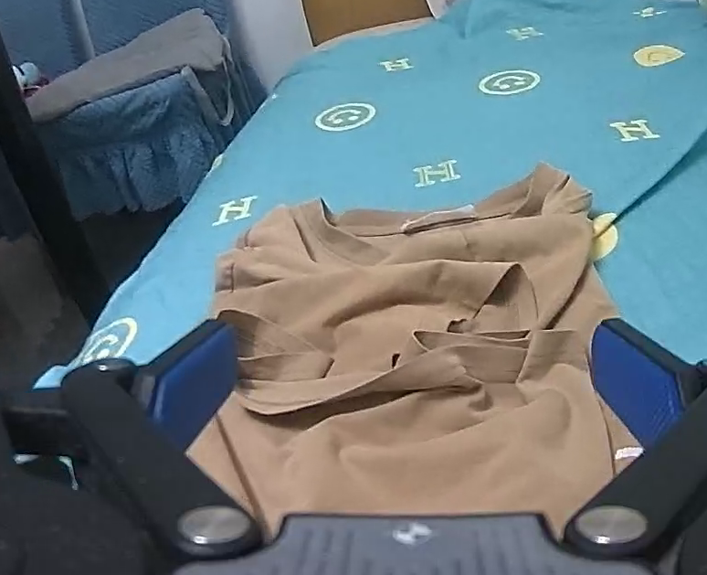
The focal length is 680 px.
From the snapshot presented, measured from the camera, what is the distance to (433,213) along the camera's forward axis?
20.83 inches

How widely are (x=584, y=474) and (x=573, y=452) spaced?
1.4 centimetres

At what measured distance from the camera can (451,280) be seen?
1.370 ft

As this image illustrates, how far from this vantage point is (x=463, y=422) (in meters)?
0.33

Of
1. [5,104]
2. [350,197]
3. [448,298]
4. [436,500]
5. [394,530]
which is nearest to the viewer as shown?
[394,530]

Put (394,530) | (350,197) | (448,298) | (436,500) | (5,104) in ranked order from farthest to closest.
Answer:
(5,104) > (350,197) > (448,298) > (436,500) > (394,530)

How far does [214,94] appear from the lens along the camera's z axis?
1187 millimetres

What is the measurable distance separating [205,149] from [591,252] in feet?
2.82

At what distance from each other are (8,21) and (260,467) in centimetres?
150.6

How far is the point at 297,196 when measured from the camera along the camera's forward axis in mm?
652

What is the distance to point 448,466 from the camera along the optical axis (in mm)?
311

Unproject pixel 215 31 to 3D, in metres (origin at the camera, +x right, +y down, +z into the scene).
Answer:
(-0.286, -0.504, 1.278)

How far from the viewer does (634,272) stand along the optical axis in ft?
1.42

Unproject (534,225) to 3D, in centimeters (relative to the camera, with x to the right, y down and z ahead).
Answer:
(12.1, -4.0, 44.1)

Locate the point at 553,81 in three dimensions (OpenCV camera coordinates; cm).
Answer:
(23.1, -23.5, 73.5)

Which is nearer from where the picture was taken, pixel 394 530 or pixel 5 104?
pixel 394 530

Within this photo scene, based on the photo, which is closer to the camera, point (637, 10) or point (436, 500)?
point (436, 500)

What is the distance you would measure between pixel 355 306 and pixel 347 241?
0.11 meters

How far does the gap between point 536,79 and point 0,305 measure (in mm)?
1313

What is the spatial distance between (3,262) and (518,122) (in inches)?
57.42

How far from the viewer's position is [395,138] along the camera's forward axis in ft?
2.31

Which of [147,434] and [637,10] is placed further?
[637,10]

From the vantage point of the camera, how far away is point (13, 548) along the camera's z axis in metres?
0.06
